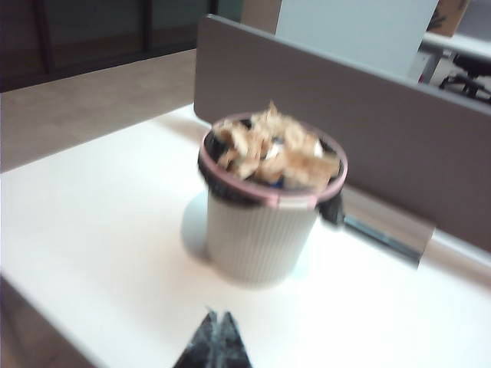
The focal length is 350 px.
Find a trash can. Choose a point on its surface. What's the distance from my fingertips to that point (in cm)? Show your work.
Where the fingertips would meet: at (217, 318), depth: about 9.6 cm
Trash can: at (259, 225), depth: about 54.6 cm
Ahead = object depth - fingertip depth = 54.6 - 9.6 = 45.0 cm
Right of the fingertips: about 2.4 cm
Down from the fingertips: about 3.0 cm
Straight-line distance = sqrt(ahead^2 + right^2 + down^2) = sqrt(45.0^2 + 2.4^2 + 3.0^2) = 45.2 cm
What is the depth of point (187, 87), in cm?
330.4
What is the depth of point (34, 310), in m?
0.58
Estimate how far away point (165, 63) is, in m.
3.73
